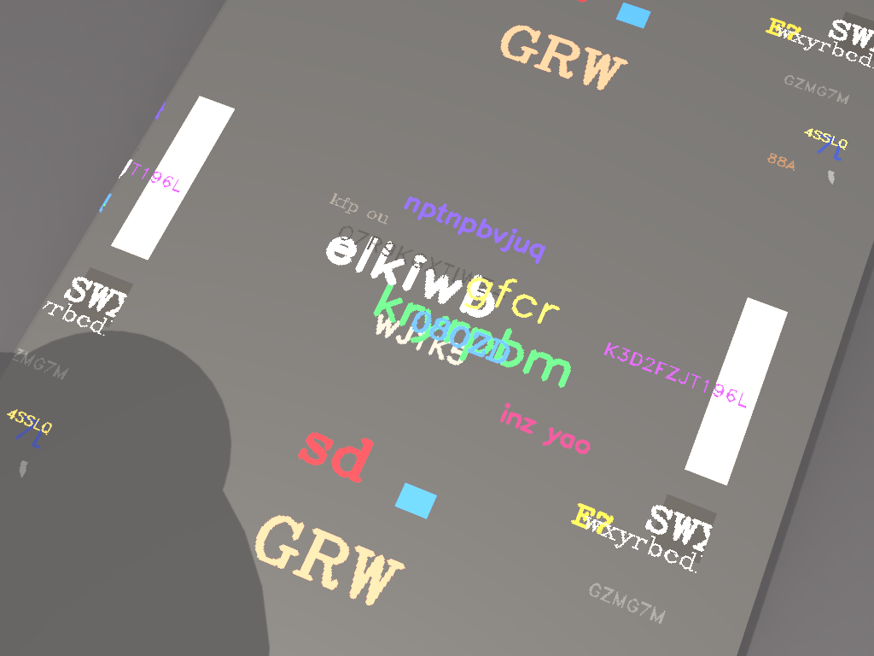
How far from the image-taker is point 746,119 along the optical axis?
0.992 feet

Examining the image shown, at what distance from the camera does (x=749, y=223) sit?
11.48 inches

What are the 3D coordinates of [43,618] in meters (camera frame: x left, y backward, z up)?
(0.068, -0.255, -0.051)

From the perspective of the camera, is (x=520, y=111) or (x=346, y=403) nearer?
(x=346, y=403)

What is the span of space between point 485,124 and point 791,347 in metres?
0.076

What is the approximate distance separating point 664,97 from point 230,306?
0.328ft

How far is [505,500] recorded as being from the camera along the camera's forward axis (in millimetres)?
266

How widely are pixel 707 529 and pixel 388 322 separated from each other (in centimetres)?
7.1

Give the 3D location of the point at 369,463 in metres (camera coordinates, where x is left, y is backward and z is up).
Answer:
(0.012, -0.268, -0.025)

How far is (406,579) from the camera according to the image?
0.259 metres

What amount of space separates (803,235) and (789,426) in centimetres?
4.1

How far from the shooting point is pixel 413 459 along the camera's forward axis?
26.9 centimetres

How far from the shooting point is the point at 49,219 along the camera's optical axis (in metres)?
0.303

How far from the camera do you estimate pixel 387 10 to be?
313 mm

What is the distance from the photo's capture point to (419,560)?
260 mm

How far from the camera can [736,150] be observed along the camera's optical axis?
29.9cm

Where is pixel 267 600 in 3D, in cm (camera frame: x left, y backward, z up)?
(3.0, -25.7, -4.8)

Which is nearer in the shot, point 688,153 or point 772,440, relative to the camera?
point 772,440

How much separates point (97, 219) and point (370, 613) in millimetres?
96
